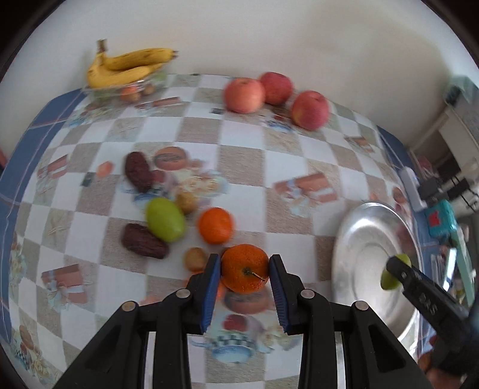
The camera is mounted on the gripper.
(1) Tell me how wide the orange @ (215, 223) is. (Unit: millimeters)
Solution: Roughly 36 millimeters.
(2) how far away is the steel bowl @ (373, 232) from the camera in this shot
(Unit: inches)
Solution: Roughly 9.7 inches.
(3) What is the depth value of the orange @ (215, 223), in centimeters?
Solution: Roughly 17.8 centimeters.
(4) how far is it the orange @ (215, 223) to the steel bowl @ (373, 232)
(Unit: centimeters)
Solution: Roughly 25.4 centimeters.
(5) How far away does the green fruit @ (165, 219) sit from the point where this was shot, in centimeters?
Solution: Roughly 16.9 centimeters.
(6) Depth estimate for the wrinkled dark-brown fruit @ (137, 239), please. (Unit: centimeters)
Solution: Roughly 16.1 centimeters.
